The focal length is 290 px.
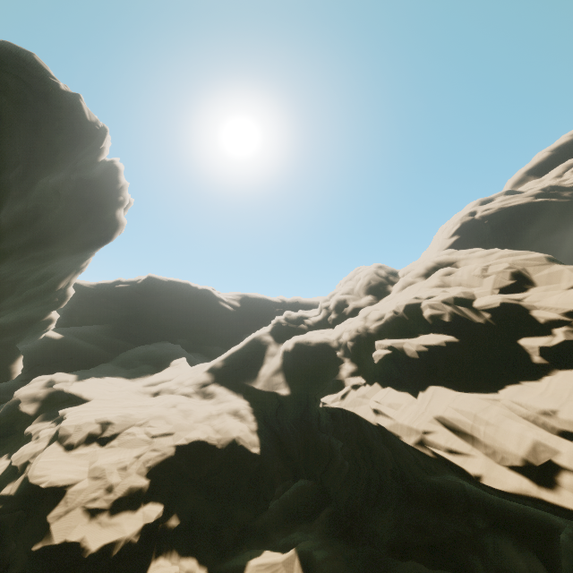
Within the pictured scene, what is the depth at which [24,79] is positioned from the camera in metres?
15.1

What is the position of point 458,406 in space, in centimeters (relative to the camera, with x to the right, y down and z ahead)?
(727, 508, 1209)

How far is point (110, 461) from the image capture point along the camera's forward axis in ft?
55.1

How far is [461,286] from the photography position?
2078cm

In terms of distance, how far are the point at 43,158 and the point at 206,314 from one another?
3787 cm

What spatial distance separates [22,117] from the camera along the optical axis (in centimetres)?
1413

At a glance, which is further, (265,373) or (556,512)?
(265,373)

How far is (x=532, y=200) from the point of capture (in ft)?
183

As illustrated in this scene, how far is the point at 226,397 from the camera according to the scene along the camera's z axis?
25.2 meters

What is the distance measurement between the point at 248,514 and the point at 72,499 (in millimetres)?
9787

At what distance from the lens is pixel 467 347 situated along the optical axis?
14906mm

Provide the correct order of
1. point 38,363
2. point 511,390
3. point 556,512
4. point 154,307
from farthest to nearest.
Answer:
point 154,307 → point 38,363 → point 511,390 → point 556,512

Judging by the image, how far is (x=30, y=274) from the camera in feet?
62.6

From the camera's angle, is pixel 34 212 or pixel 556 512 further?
pixel 34 212

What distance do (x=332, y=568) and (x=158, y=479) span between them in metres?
10.6

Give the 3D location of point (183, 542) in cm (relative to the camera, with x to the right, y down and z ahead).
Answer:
(-543, 1342, 1505)

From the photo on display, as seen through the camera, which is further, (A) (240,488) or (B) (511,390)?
(A) (240,488)

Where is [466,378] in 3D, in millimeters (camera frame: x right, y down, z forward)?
(8889, 4544, 14188)

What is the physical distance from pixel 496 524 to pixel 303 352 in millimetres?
15946

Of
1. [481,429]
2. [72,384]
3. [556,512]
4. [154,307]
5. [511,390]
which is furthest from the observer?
[154,307]

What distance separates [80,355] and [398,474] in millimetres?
36440

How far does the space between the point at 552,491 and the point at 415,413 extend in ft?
18.5

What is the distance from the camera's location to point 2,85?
43.8 feet
